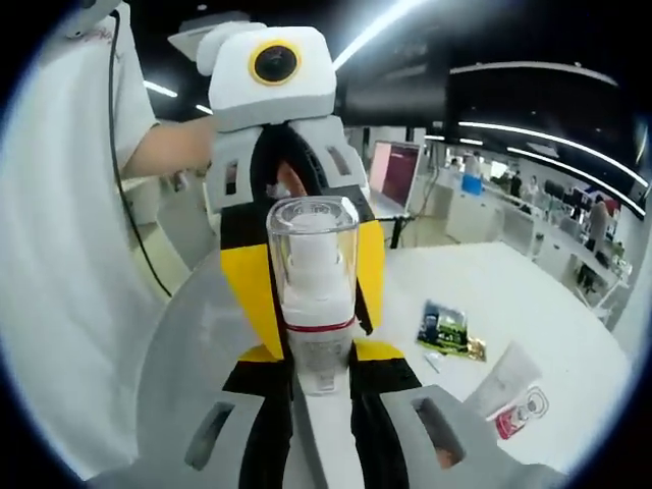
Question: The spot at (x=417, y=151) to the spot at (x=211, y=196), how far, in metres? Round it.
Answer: 0.69 metres

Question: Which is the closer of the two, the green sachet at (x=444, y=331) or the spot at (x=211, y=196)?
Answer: The spot at (x=211, y=196)

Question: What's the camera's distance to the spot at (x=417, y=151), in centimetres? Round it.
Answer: 61 centimetres

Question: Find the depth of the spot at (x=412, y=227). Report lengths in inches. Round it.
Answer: 121 inches

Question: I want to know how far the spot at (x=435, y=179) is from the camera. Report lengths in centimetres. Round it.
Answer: 305 centimetres

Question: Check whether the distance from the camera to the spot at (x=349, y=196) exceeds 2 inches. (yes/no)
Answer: Yes

